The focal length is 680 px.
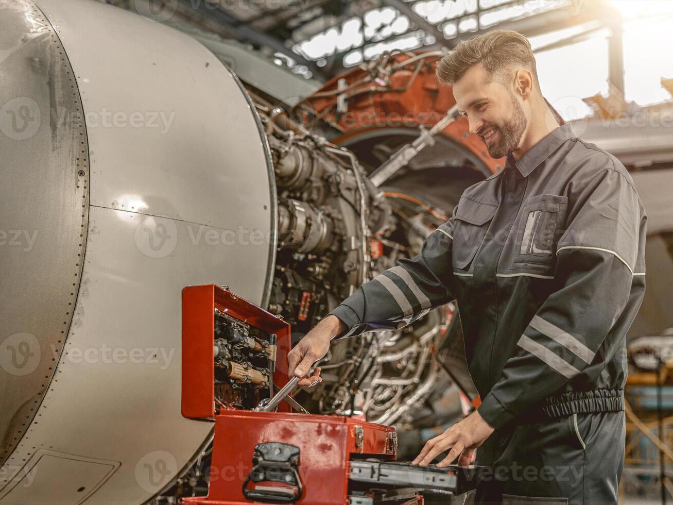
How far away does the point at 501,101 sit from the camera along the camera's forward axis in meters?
2.05

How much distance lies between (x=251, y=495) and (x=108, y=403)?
96cm

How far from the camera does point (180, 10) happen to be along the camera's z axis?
39.7 ft

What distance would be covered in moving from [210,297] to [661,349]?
39.5ft

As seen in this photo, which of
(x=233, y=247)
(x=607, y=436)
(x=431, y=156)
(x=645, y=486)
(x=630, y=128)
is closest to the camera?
(x=607, y=436)

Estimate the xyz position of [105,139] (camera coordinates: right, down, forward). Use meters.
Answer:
(-0.85, -0.42, 2.49)

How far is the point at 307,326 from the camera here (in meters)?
3.80

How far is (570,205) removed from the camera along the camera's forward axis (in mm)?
1957

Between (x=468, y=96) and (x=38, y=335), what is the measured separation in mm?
1626

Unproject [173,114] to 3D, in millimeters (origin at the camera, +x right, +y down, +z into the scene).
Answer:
(-669, -567, 2774)

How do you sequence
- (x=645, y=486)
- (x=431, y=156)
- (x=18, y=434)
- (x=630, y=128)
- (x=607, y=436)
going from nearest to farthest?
(x=607, y=436) < (x=18, y=434) < (x=630, y=128) < (x=431, y=156) < (x=645, y=486)

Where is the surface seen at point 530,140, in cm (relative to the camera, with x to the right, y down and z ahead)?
(61, -35, 213)

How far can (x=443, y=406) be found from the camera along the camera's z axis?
571 centimetres

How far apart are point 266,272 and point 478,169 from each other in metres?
2.15

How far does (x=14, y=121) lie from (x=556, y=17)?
1004 centimetres

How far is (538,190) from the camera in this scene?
2.06 metres

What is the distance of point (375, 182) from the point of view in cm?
462

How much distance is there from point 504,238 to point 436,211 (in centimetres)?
314

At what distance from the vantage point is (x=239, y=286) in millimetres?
2909

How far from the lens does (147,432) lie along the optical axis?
260 centimetres

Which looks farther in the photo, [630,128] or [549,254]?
[630,128]

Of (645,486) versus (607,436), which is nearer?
(607,436)

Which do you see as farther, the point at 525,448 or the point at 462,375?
the point at 462,375
